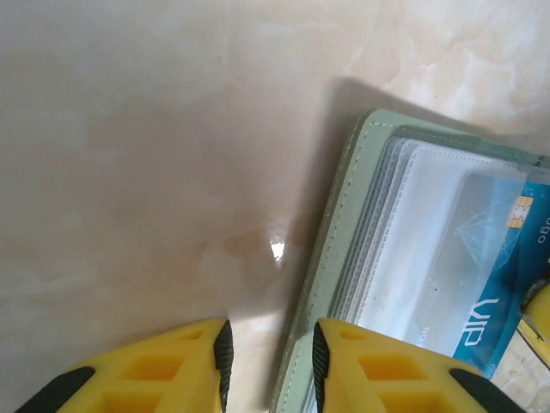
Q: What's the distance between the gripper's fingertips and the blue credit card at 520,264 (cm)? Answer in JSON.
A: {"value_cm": 9.0}
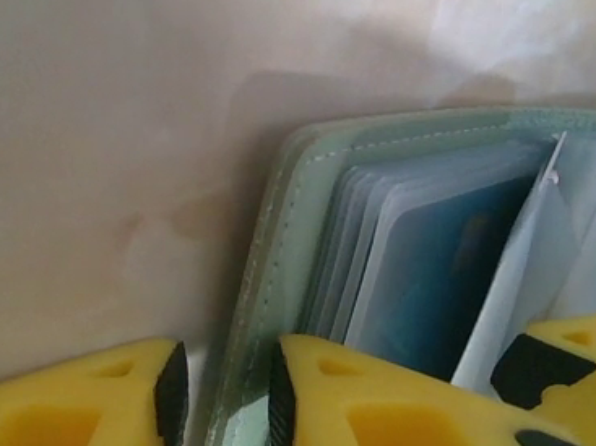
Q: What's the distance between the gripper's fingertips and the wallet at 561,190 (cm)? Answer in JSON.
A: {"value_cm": 9.3}
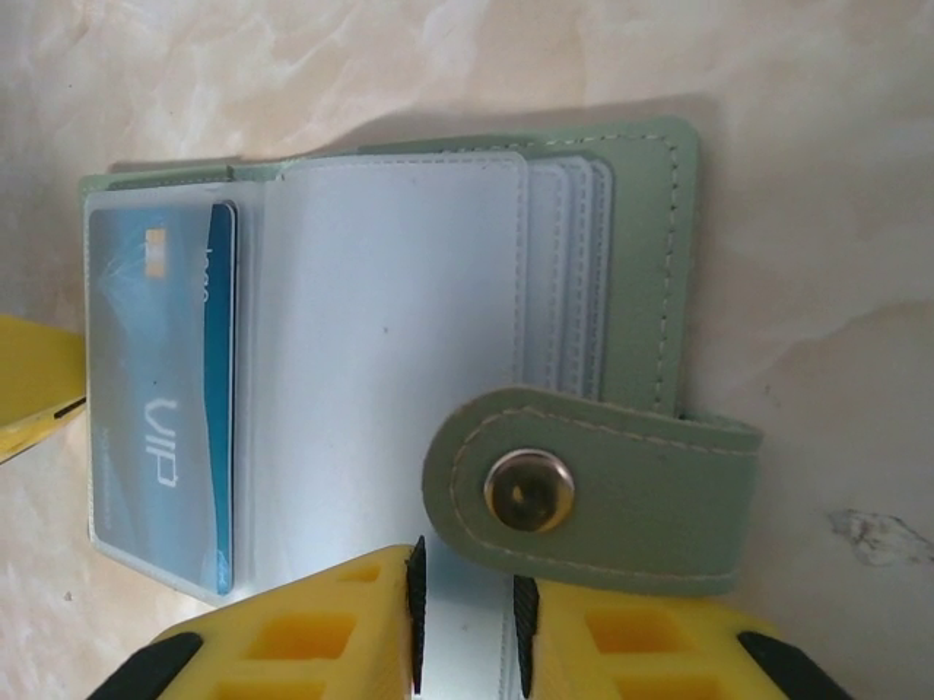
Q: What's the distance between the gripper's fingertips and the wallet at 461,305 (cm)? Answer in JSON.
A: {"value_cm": 4.3}
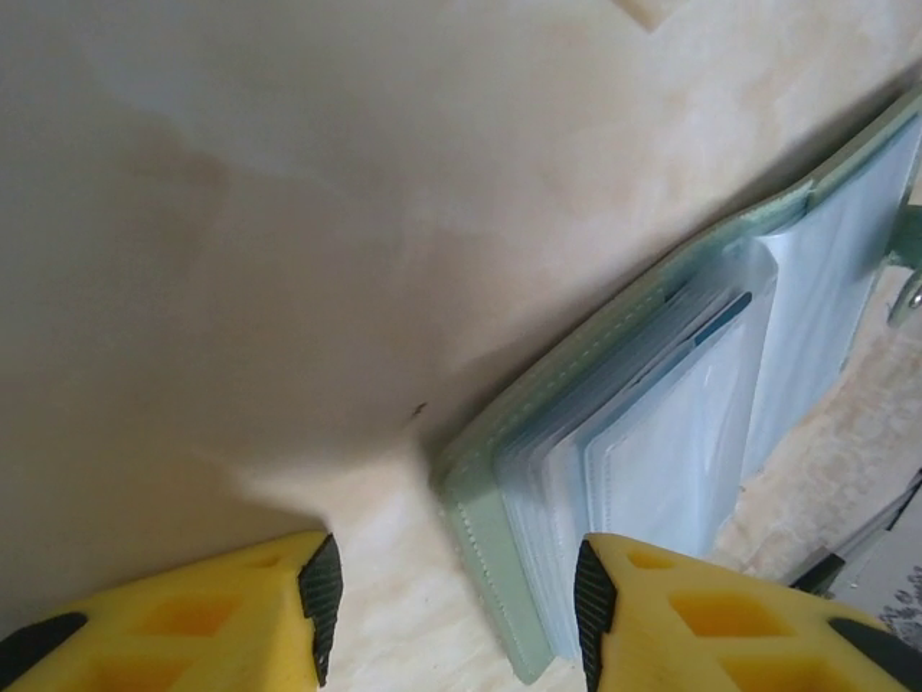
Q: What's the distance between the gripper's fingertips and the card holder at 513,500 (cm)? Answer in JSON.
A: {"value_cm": 1.4}
